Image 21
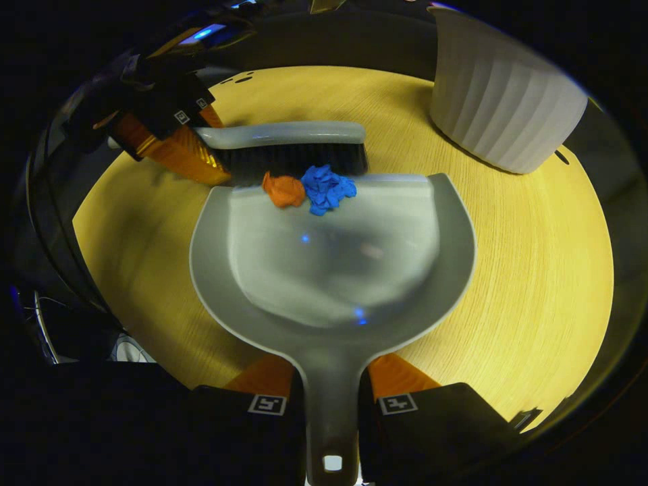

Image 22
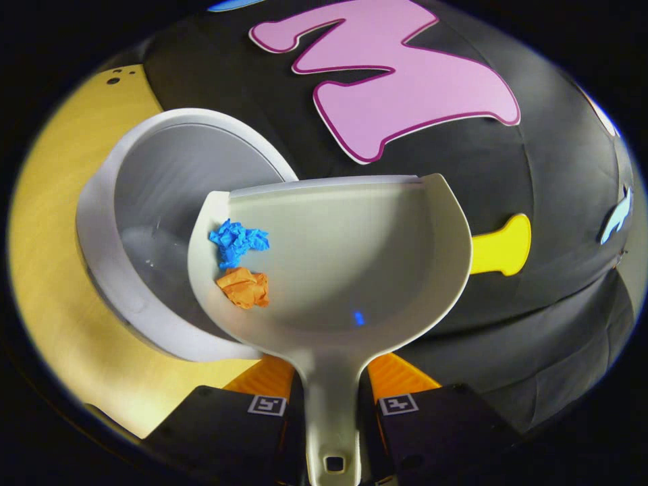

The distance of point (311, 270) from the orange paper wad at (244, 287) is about fifty-two millimetres.
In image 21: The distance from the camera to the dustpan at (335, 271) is one hundred fifty-two millimetres.
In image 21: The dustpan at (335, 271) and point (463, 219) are one hundred millimetres apart.
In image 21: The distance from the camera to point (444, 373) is one hundred ten millimetres.
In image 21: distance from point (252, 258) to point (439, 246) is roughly one hundred forty-four millimetres
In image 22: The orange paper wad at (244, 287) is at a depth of one hundred forty-seven millimetres.
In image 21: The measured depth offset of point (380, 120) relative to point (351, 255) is seventy-five millimetres.
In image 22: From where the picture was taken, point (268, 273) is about one hundred fifty-seven millimetres away.
